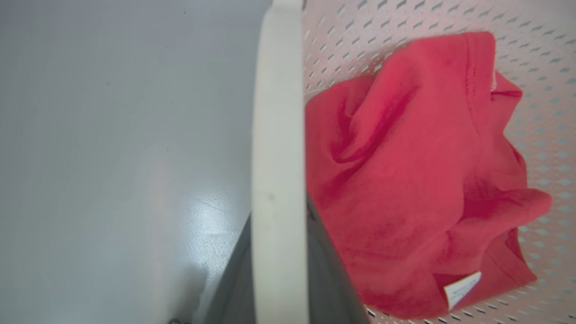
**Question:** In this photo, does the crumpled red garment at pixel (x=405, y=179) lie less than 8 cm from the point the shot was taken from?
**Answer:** No

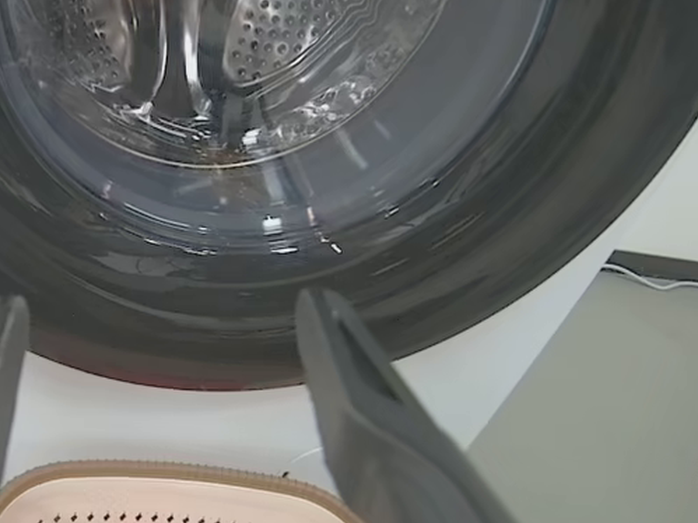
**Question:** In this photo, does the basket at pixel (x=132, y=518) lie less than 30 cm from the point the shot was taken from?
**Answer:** No

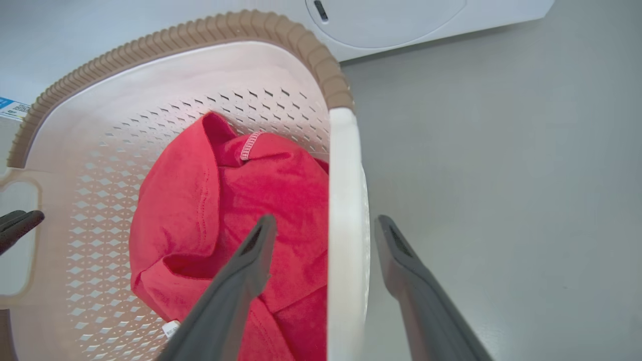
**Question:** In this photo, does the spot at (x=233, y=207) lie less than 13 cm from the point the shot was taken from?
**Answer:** No

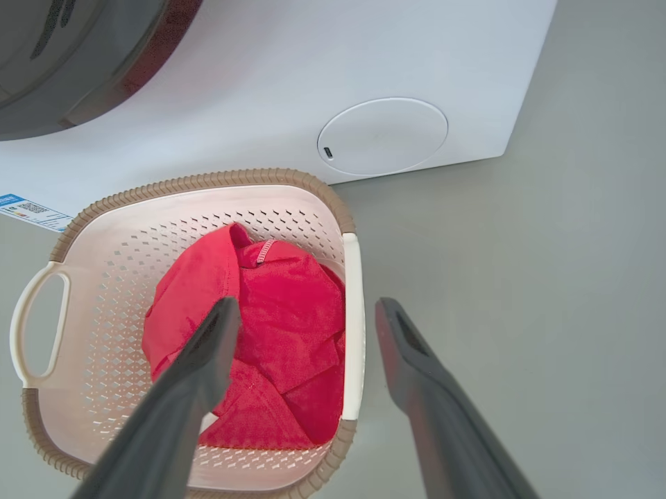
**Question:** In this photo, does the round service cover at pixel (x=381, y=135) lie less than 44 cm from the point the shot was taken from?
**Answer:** Yes

